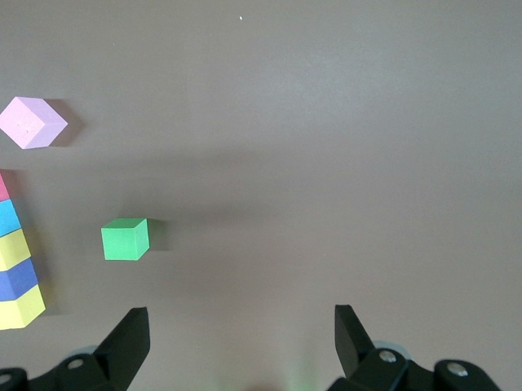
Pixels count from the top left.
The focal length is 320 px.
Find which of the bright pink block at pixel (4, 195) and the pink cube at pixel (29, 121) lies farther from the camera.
the bright pink block

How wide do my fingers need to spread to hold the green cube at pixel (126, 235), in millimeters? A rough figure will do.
80 millimetres

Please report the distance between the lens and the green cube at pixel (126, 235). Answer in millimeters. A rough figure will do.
554 millimetres

